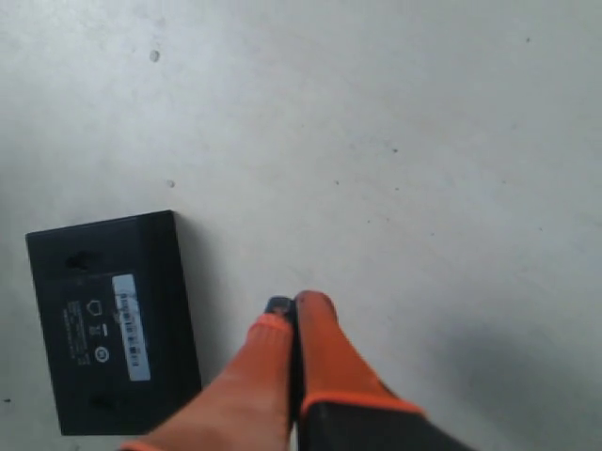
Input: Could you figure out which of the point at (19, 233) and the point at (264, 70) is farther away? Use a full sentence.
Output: Comparing how far the point at (19, 233) and the point at (264, 70) are from the camera, the farther is the point at (19, 233).
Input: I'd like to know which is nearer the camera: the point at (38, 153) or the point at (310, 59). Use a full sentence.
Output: In the comparison between the point at (38, 153) and the point at (310, 59), the closer to the camera is the point at (310, 59).
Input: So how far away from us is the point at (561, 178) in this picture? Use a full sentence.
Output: The point at (561, 178) is at a depth of 153 millimetres.
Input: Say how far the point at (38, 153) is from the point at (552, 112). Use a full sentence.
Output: The straight-line distance between the point at (38, 153) and the point at (552, 112) is 207 millimetres.
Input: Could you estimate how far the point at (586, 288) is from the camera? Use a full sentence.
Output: The distance between the camera and the point at (586, 288) comes out to 153 millimetres.
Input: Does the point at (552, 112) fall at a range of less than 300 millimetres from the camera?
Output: Yes.
